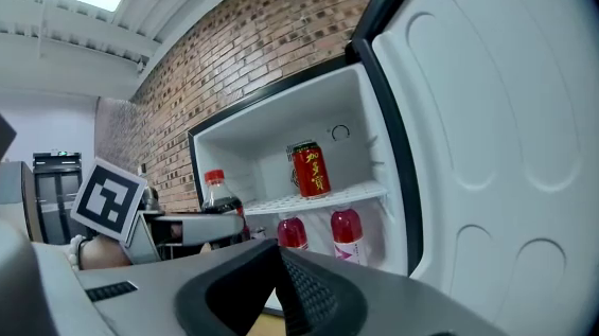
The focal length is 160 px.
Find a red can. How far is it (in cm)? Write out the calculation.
Location: (310, 171)
Edge pixels: (296, 173), (324, 166)
Apparent size = √((324 − 296)² + (173 − 166)²) = 29 px
Actual size ≈ 5.8 cm
Distance from the camera = focal length × actual size / apparent size = 160 × 5.8 / 29 = 32.0 cm
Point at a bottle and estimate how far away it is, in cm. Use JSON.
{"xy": [223, 197], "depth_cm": 20.6}
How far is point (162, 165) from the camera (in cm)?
112.7
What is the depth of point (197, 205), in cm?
94.3
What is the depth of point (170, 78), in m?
1.07
